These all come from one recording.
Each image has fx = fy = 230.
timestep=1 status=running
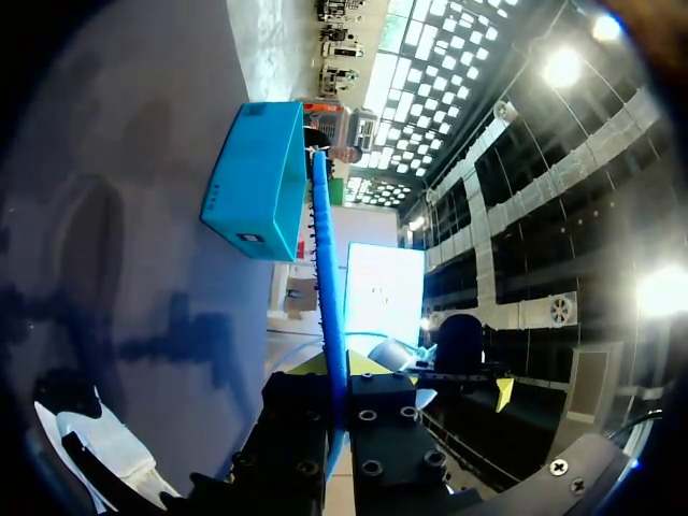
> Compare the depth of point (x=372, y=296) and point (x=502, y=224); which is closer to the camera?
Point (x=372, y=296)
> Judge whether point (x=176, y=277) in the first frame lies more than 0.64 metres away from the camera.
No
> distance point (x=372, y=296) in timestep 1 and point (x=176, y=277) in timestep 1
1.6 metres
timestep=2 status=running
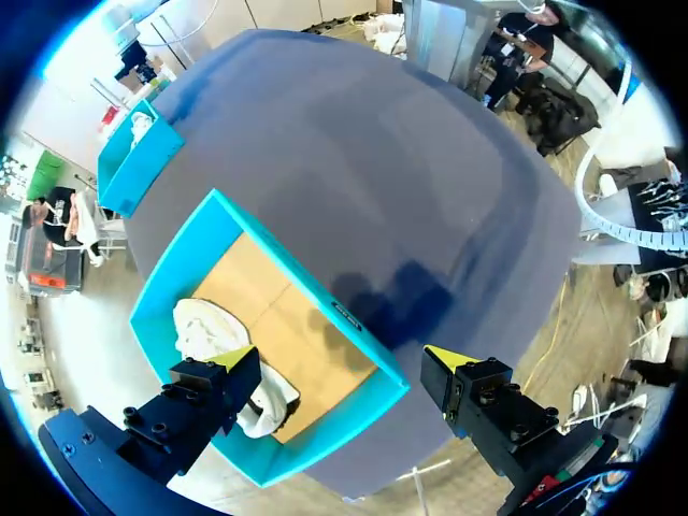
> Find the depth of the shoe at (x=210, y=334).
0.3 metres
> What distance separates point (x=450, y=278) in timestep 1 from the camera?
5.8 metres
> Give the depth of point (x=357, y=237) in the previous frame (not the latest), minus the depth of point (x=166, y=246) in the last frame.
2.1 metres
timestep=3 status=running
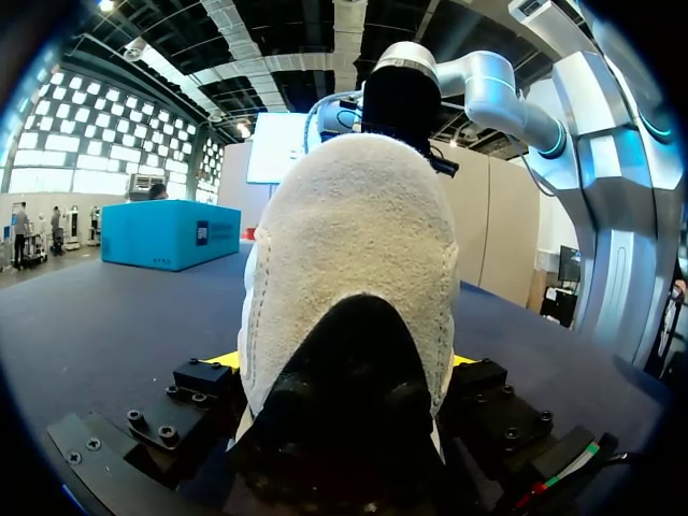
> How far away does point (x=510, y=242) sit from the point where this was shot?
2.1 metres
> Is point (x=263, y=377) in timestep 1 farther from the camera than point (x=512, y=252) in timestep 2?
Yes
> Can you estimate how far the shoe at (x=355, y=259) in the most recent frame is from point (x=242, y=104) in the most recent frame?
6.2 metres
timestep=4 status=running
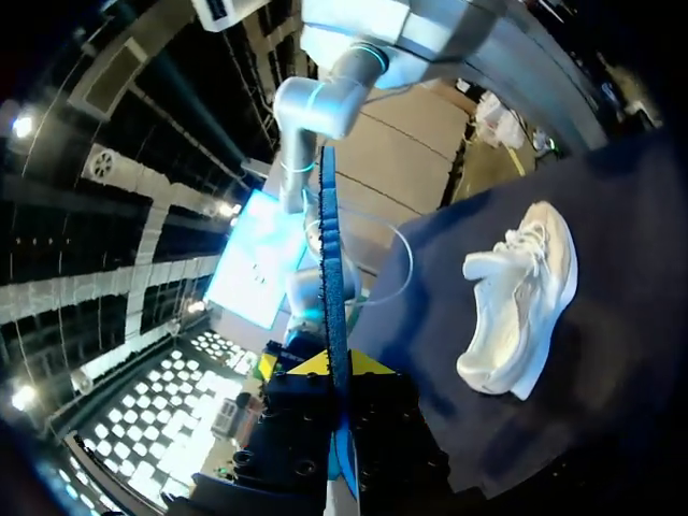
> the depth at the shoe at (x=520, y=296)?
0.2 metres
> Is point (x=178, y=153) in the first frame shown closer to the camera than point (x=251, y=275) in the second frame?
Yes
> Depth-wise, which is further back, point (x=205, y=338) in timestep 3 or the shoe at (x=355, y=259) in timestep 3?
Point (x=205, y=338) in timestep 3
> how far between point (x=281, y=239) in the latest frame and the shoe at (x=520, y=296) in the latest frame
1.8 metres
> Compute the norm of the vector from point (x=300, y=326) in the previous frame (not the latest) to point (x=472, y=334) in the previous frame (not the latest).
0.2 metres
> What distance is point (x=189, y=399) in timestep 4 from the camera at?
4.1 metres
